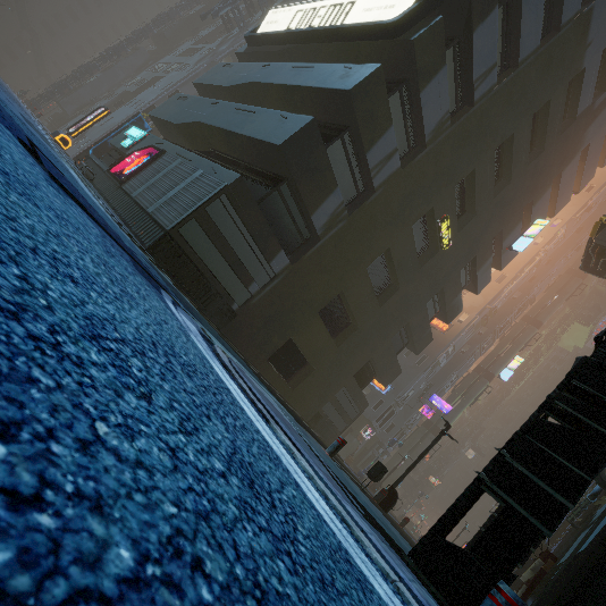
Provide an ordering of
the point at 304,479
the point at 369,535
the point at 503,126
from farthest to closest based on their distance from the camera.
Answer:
the point at 503,126
the point at 369,535
the point at 304,479

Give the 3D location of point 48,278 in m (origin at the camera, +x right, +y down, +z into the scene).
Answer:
(-0.88, -0.09, 1.24)

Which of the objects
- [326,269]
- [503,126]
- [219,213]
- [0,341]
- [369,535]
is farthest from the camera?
[503,126]

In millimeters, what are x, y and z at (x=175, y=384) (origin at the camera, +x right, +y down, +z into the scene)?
(-578, 366, 1631)

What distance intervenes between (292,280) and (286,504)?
1235 cm

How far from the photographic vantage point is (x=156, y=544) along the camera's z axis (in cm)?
64

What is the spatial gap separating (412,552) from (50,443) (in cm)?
525

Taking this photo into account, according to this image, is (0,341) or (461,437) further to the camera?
(461,437)

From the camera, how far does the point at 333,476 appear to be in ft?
16.0

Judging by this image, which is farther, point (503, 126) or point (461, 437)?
point (461, 437)

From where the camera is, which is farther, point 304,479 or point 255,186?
point 255,186

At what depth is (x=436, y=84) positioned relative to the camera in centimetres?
1366

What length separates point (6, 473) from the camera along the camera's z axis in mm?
479

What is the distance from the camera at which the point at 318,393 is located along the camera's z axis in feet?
61.4

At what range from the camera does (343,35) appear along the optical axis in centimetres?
1421

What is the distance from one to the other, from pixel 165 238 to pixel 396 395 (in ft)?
93.4

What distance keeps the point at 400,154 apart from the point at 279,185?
5942 millimetres

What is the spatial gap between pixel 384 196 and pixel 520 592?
45.1 feet

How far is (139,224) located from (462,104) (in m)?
14.2

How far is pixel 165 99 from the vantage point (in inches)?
1274

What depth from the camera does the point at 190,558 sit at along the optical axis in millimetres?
695

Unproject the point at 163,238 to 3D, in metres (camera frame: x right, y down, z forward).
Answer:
(-3.90, -1.81, 10.10)

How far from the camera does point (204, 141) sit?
52.3ft
